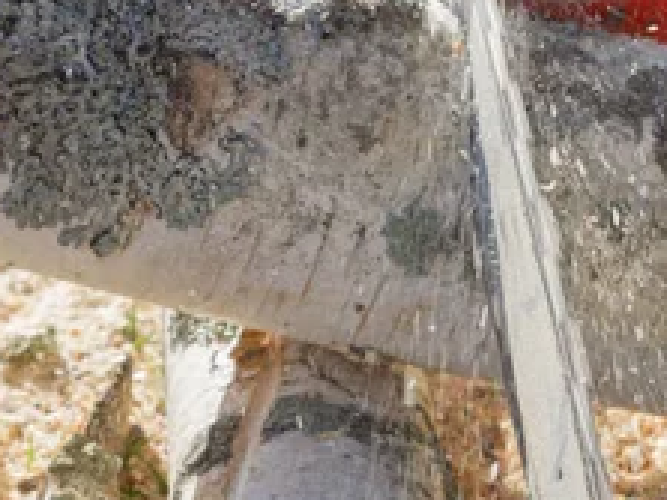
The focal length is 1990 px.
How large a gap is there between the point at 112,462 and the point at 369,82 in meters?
0.78

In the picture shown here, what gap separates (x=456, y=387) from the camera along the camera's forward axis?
10.7 feet

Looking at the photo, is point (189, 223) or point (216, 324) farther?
point (216, 324)

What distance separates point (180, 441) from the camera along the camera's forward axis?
3.00 metres

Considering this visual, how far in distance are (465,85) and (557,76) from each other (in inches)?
5.6

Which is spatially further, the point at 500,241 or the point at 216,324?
the point at 216,324

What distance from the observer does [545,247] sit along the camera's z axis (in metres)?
2.47

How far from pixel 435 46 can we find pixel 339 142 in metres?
0.18

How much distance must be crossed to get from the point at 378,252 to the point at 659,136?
0.41m

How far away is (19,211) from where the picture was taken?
2.58 meters

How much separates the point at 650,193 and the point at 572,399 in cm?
48

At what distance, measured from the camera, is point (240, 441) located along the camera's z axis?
9.44 feet

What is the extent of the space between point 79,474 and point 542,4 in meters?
0.97

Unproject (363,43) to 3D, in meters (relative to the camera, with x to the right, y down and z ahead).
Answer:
(0.04, -0.27, 2.62)

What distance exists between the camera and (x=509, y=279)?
2.57 meters

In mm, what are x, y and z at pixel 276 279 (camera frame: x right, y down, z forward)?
(-77, 41, 2706)

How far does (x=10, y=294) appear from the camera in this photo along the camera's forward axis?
3629mm

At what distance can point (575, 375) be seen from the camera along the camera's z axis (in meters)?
2.36

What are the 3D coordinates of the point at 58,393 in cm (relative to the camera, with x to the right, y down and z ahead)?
(-47, 25, 341)

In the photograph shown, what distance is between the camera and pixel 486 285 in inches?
108
